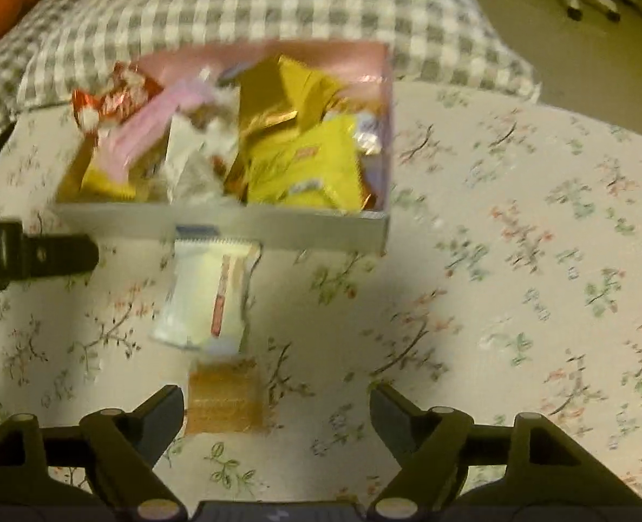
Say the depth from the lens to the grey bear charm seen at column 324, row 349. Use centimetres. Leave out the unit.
not found

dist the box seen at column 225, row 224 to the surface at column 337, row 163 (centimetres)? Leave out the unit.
8.3

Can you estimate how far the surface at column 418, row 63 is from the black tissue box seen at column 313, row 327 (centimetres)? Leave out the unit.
no black tissue box in view

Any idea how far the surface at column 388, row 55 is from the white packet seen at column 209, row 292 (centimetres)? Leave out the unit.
24.8

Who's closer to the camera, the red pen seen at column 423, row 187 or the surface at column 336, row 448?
can't see any red pen

